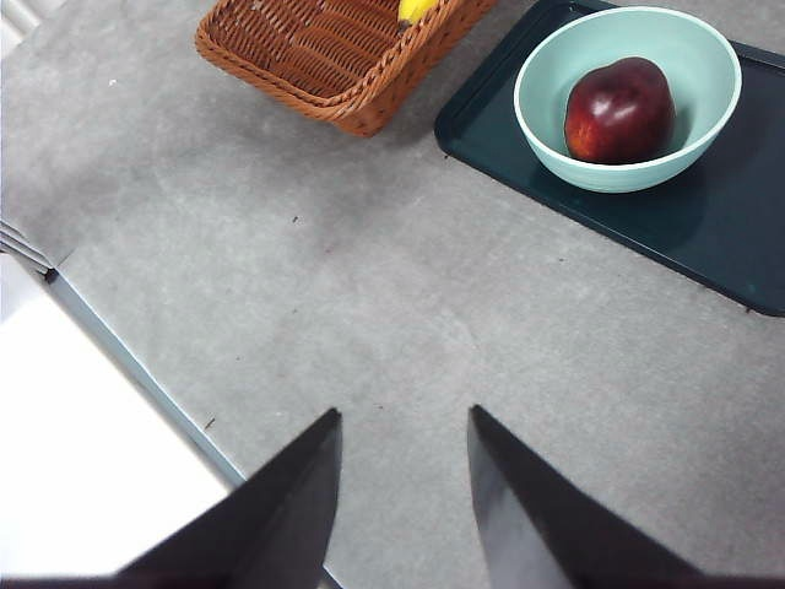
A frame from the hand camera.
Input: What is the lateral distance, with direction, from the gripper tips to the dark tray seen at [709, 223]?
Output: 17.8 cm to the right
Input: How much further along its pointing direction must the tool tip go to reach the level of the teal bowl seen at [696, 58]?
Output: ~24.9 cm
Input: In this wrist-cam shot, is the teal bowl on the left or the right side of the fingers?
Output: right
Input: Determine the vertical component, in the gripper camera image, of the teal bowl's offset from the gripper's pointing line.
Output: 8.3 cm up
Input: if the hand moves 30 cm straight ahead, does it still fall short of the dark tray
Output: no
